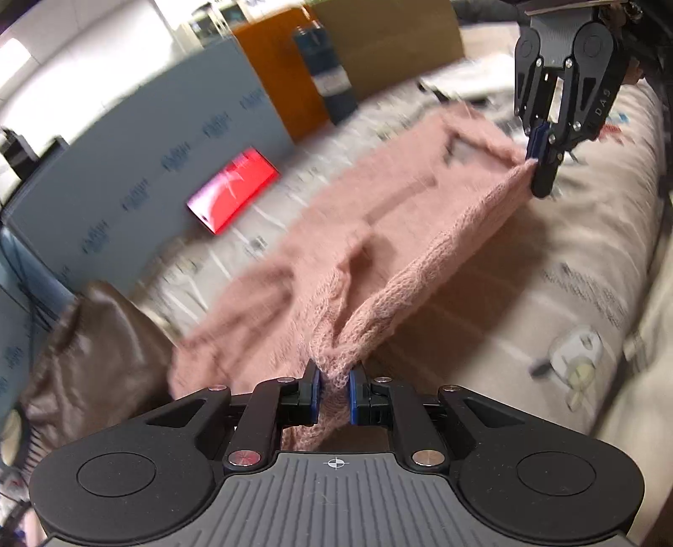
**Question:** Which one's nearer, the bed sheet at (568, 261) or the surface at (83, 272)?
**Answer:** Between the bed sheet at (568, 261) and the surface at (83, 272), the one more in the foreground is the bed sheet at (568, 261).

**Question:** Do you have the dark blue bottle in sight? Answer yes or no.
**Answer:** Yes.

